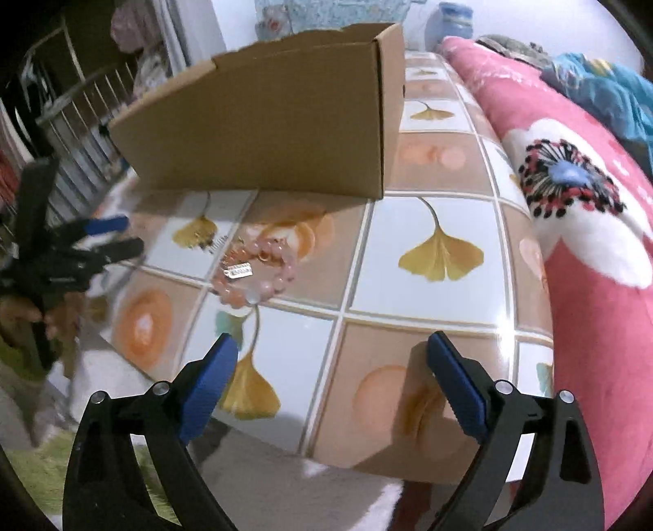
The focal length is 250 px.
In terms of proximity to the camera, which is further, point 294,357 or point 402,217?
point 402,217

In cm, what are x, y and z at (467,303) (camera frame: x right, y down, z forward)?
(7.2, 1.9, 12.1)

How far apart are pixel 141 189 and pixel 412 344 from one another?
37.8 cm

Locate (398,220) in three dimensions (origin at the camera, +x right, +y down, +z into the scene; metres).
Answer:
(0.043, -0.032, 0.162)

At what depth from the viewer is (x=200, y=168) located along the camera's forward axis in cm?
19.5

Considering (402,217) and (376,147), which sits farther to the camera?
(402,217)

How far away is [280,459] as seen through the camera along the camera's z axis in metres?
0.10

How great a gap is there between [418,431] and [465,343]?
0.163 feet

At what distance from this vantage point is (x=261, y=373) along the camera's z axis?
124mm

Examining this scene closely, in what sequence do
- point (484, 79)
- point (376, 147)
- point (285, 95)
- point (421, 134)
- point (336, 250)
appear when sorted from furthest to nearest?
point (484, 79) > point (421, 134) > point (336, 250) > point (376, 147) > point (285, 95)

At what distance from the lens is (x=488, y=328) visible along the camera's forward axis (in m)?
0.11

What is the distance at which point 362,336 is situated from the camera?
0.13 meters

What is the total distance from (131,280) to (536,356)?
1.023 feet

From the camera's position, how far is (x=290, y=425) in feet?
0.35

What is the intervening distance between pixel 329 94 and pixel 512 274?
14.6 centimetres

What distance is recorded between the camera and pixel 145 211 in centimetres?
23.1

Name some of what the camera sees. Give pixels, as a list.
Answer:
- pink floral blanket [591, 204]
- metal rack [61, 102]
- bracelet [257, 277]

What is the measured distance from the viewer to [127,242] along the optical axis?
6.23 inches
